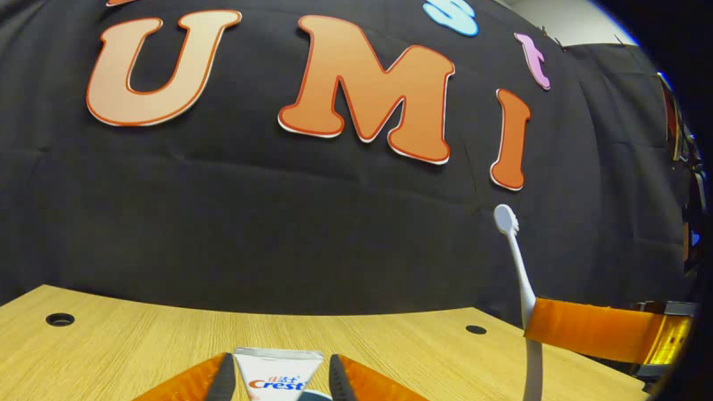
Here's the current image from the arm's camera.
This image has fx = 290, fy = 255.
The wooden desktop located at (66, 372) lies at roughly 138 millimeters from the camera.
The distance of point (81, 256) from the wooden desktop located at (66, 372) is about 337 millimeters.
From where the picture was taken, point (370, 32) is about 575 millimeters away.
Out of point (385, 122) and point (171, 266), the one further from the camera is point (385, 122).
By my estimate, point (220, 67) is 462 millimeters from the camera.
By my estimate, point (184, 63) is 434 millimeters from the camera.
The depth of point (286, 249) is 529 millimeters.
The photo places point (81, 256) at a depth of 365 millimeters.
